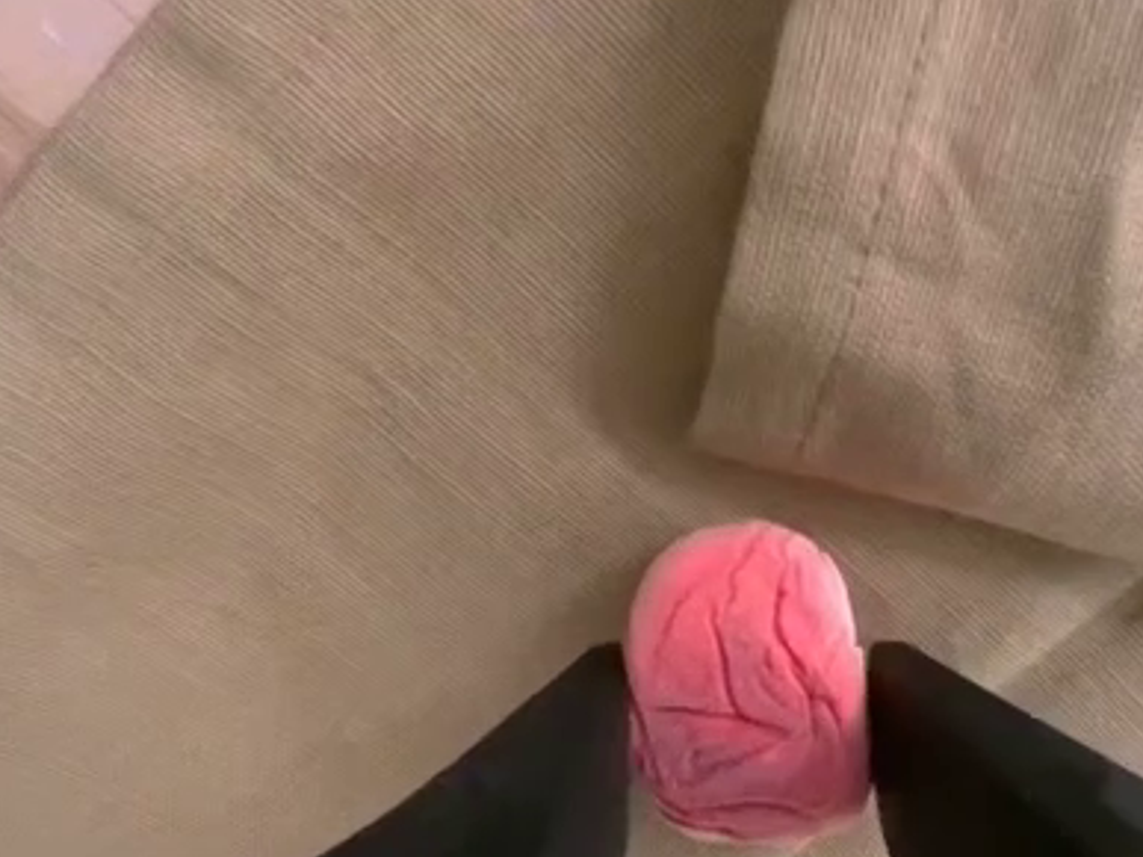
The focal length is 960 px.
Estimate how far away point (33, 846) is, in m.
0.119
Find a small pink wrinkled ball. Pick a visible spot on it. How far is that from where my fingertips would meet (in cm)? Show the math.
Where the fingertips would meet: pixel (764, 680), depth ≈ 10.9 cm
Small pink wrinkled ball: pixel (742, 625), depth ≈ 9.7 cm
Forward = object depth − fingertip depth = 9.7 − 10.9 = -1.2 cm
Right of the fingertips ≈ -0.3 cm
Down from the fingertips ≈ -0.8 cm
Straight-line distance = √(forward² + right² + down²) = √((-1.2)² + (-0.3)² + (-0.8)²) = 1.5 cm
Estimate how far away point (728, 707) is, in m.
0.096
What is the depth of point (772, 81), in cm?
8.6
